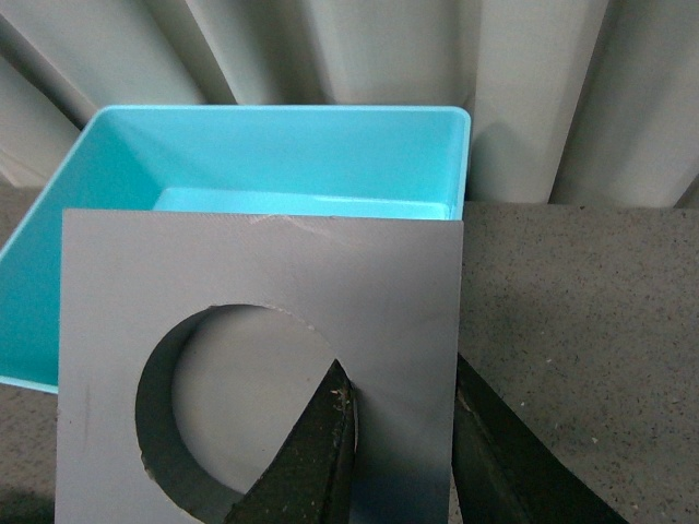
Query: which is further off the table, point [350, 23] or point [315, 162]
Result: Point [350, 23]
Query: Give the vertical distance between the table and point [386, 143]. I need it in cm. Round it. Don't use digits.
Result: Seven centimetres
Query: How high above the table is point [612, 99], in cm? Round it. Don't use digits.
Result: Seven centimetres
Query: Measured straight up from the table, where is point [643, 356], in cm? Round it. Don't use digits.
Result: Zero centimetres
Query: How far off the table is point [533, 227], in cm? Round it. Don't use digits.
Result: Zero centimetres
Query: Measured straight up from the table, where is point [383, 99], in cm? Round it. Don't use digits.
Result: Ten centimetres
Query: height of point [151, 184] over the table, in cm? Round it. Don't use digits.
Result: Two centimetres
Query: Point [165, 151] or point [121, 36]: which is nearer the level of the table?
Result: Point [165, 151]
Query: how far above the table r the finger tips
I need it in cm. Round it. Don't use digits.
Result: Twenty-two centimetres
